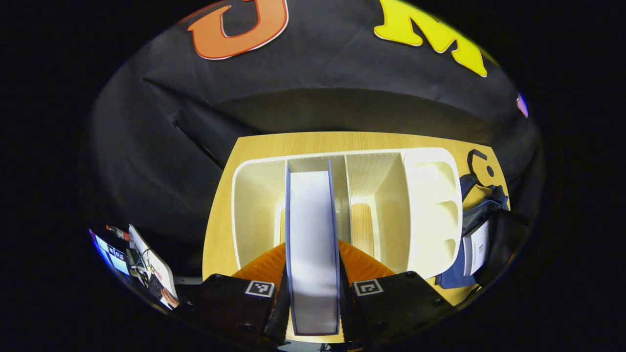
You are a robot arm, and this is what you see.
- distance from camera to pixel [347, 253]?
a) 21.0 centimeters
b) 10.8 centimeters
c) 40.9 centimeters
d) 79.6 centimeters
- b
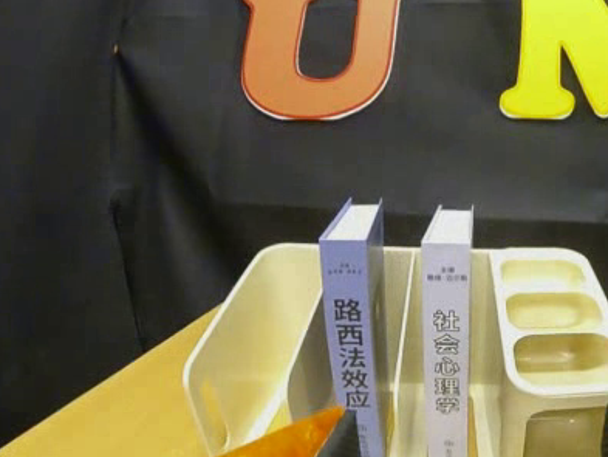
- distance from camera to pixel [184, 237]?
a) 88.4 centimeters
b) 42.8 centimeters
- a
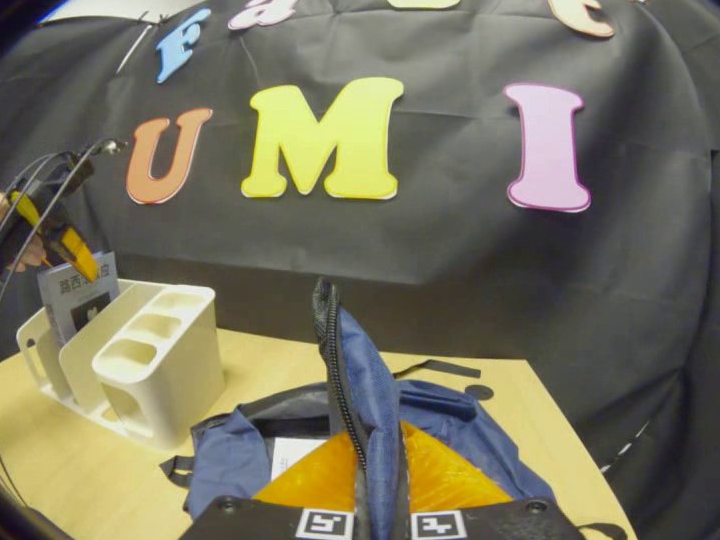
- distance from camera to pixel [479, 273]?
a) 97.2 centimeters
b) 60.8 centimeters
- b
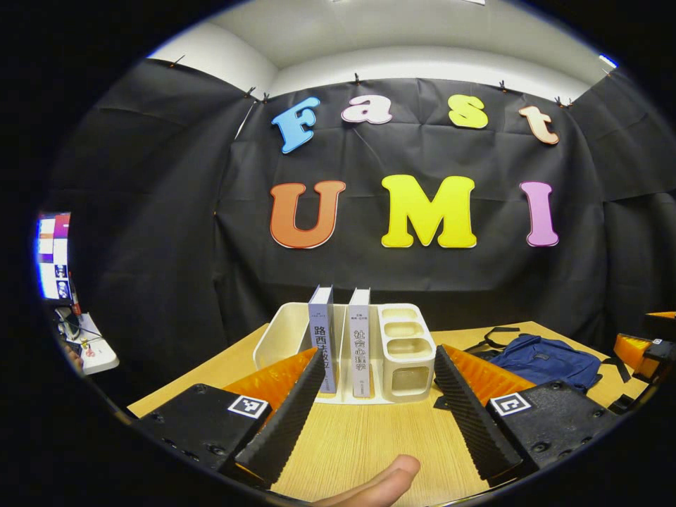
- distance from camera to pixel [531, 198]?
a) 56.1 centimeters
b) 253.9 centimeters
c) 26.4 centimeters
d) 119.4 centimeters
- a
